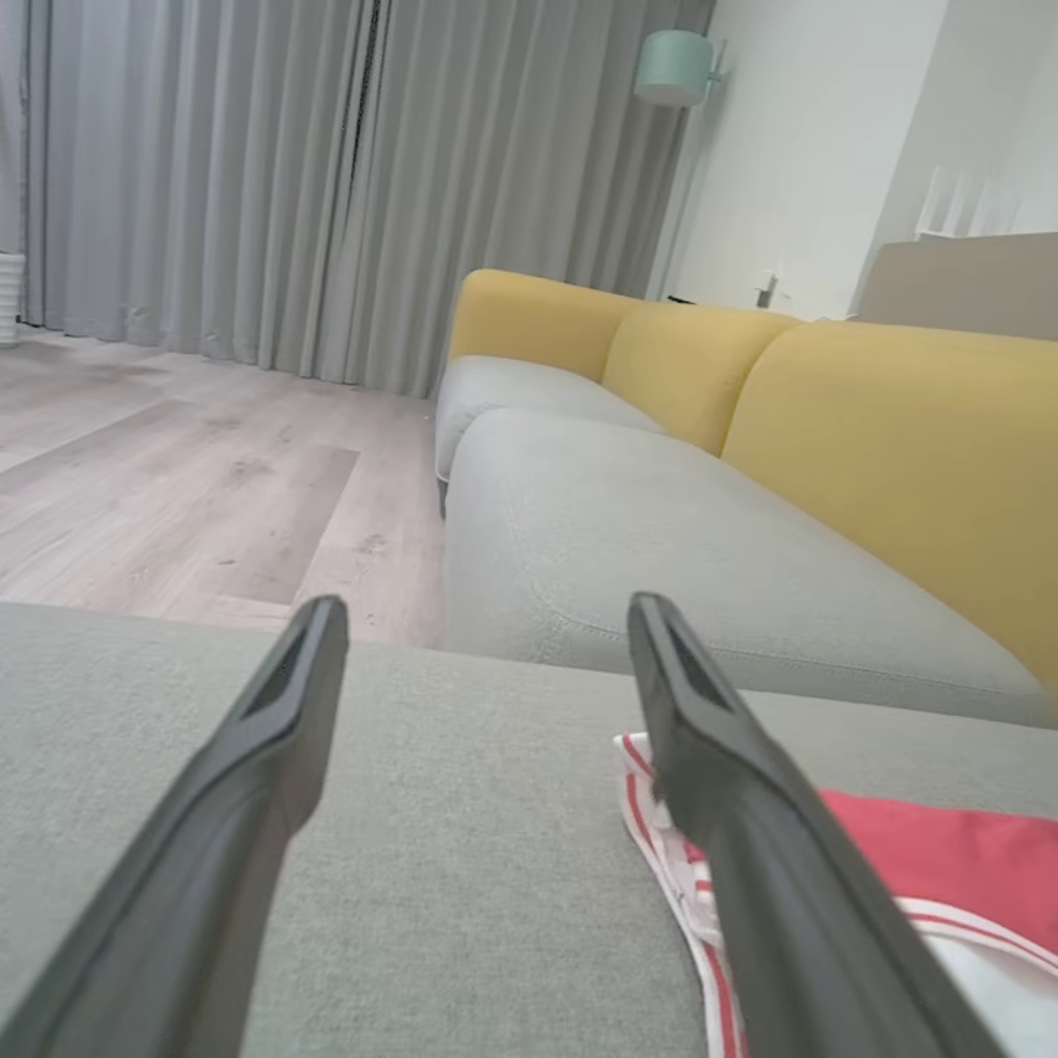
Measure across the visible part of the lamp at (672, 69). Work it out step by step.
Actual size ≈ 31.1 cm
Endpoints: (637, 69), (716, 69)
Size in pixels = 716 − 637 = 79 px
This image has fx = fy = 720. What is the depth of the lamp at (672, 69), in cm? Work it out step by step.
Depth = focal length × actual size / size in pixels = 720 × 31.1 / 79 = 283.4 cm
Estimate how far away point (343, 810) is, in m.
0.28
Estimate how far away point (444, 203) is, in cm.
340.6
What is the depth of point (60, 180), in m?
3.24
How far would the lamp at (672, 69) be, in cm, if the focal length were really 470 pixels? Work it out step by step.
Depth = focal length × actual size / size in pixels = 470 × 31.1 / 79 = 185.0 cm
